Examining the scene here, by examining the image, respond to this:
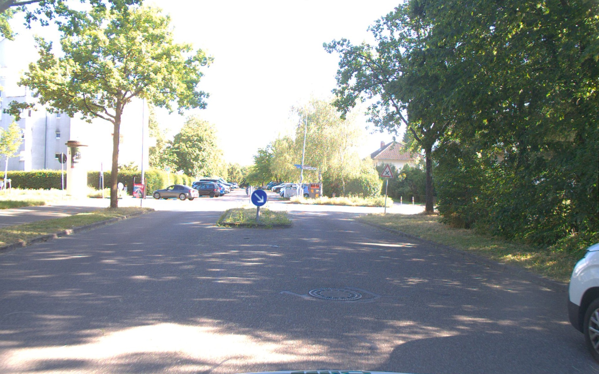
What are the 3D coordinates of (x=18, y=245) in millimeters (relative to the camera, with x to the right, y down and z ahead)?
(-6785, 1385, 11944)

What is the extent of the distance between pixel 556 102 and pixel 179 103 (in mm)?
20934

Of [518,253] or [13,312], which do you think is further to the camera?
[518,253]

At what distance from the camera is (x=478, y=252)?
1223cm

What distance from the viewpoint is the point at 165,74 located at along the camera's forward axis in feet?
74.9

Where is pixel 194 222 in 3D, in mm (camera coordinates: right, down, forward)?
(-4291, 1453, 19665)

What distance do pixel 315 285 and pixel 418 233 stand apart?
9.39 metres

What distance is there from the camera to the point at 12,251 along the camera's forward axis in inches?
459

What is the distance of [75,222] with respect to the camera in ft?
60.3

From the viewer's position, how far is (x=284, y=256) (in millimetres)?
10783

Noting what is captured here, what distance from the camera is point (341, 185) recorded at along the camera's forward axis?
5318 cm

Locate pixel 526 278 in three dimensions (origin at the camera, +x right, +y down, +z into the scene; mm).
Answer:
(4123, 1674, 9353)

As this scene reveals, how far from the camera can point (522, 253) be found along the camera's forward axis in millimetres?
11503

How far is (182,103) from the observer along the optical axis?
26424mm

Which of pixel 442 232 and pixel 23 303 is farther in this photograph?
pixel 442 232

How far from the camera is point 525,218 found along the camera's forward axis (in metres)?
12.9

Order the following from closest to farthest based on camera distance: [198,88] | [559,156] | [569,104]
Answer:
[559,156] → [569,104] → [198,88]

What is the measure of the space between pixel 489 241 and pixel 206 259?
7.77m

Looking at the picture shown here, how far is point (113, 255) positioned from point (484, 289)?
7.52 meters

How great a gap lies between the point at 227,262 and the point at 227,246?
8.35 feet

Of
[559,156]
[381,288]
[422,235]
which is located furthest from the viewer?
[422,235]

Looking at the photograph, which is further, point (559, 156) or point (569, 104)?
point (569, 104)

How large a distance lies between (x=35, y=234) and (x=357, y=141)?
134ft
